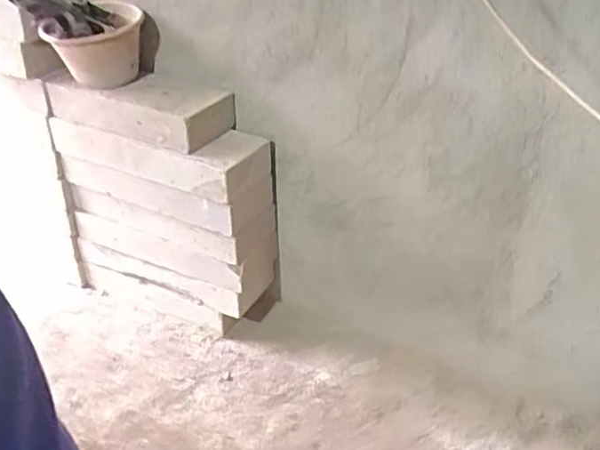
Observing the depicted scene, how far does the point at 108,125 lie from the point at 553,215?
114.7 cm

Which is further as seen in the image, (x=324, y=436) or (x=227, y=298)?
(x=227, y=298)

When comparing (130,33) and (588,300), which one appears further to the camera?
(130,33)

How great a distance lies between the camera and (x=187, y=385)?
5.815ft

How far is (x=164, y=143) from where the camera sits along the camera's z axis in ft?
5.262

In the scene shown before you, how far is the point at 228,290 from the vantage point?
177.6cm

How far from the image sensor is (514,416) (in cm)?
165.6

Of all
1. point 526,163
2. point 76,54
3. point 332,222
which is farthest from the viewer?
point 332,222

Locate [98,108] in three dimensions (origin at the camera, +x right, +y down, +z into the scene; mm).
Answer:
(-522, -301, 1645)

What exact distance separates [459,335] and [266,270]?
0.591 meters

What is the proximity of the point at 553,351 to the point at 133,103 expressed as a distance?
1.243m

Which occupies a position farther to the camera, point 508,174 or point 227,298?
point 227,298

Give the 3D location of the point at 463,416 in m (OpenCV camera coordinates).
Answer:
(0.428, 0.502, 1.610)

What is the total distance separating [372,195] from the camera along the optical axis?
1567mm

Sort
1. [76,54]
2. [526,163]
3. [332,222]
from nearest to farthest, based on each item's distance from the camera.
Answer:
[526,163] → [76,54] → [332,222]

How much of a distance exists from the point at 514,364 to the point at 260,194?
82.6cm

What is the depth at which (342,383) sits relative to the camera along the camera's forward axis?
5.666ft

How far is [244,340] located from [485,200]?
847 millimetres

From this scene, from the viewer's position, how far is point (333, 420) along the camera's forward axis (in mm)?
1645

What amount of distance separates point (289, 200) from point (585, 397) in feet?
3.096

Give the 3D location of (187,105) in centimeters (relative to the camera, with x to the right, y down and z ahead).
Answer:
(-30.3, -32.2, 169.5)

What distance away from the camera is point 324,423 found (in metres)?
1.621

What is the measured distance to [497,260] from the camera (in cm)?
155.1
